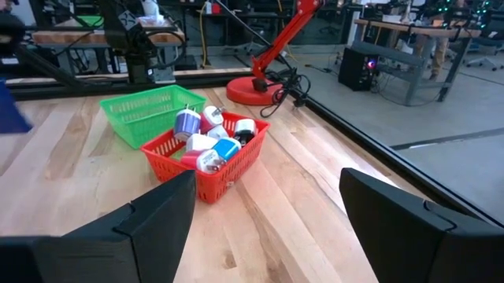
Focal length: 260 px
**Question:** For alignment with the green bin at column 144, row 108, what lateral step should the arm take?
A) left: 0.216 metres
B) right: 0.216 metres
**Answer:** A

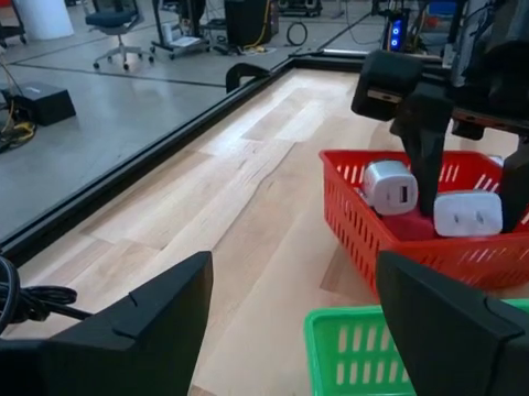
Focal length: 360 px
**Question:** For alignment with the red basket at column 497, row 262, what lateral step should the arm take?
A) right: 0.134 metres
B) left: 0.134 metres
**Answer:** A

